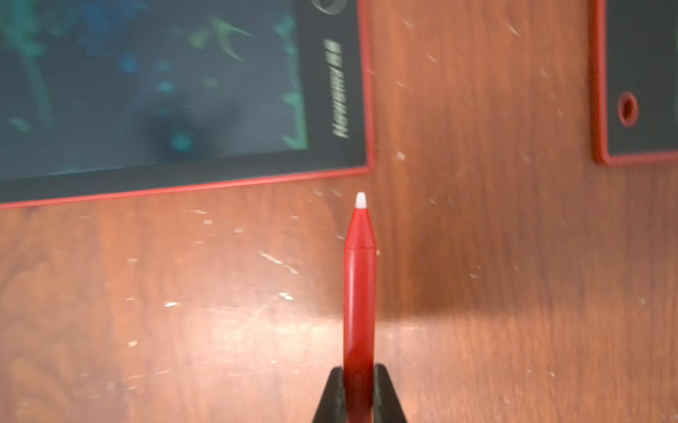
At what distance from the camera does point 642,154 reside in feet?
0.39

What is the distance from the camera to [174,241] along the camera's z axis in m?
0.14

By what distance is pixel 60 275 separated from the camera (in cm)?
15.0

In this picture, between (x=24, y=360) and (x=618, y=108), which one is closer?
(x=618, y=108)

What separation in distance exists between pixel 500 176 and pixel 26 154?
0.681 ft

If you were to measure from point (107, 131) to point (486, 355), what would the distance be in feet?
0.63

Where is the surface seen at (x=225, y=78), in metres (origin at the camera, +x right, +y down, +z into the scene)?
(-0.047, -0.053, 0.133)

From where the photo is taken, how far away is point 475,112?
4.94 inches

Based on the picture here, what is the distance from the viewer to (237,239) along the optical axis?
0.14 meters

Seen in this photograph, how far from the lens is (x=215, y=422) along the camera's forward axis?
150mm

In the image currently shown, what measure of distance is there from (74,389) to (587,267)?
245 millimetres

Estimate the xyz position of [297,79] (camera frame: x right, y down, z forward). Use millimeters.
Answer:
(-17, -52, 131)

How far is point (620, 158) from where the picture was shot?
0.12 m

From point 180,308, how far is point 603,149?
197 mm

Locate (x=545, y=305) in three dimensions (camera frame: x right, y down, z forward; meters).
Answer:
(0.094, 0.040, 0.130)

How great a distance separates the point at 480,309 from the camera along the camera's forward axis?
0.13 metres

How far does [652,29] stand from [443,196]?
4.12 inches

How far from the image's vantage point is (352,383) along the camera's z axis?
87 millimetres

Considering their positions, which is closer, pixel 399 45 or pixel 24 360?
pixel 399 45

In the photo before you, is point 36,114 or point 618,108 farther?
point 36,114

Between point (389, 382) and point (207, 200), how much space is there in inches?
4.09
